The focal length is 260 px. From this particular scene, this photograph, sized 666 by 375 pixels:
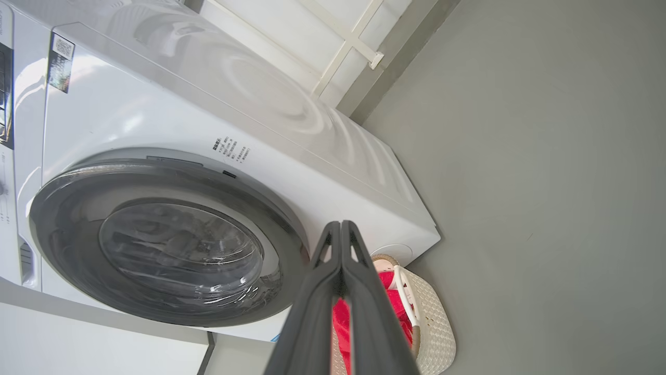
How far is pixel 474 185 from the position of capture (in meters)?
0.572

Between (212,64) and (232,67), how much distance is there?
0.141 ft

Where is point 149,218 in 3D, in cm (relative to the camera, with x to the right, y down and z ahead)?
(-31.7, 5.5, 44.1)

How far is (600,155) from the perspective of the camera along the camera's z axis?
1.282 ft

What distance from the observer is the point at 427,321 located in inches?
15.22

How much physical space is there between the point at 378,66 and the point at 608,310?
107.5 centimetres

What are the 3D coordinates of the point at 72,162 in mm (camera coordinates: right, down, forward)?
(-380, -35, 363)

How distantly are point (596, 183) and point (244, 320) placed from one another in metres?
0.725

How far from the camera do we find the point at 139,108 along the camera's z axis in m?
0.332

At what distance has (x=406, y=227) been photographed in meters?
0.495

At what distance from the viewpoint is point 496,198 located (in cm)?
51.6

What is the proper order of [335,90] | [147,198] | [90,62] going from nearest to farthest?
[90,62]
[147,198]
[335,90]

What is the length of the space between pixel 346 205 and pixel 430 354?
25.0 centimetres

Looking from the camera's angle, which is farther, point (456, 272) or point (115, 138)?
point (456, 272)

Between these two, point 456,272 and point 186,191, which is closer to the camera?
point 186,191

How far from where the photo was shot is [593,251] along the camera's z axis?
352mm

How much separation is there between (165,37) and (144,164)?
231 millimetres

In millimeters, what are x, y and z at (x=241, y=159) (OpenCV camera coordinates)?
(-135, -42, 387)

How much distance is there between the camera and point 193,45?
44.9 centimetres

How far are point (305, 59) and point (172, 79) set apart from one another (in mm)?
909

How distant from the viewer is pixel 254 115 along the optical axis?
400mm

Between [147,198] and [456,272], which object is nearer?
[147,198]

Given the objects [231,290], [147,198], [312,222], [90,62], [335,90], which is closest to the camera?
[90,62]
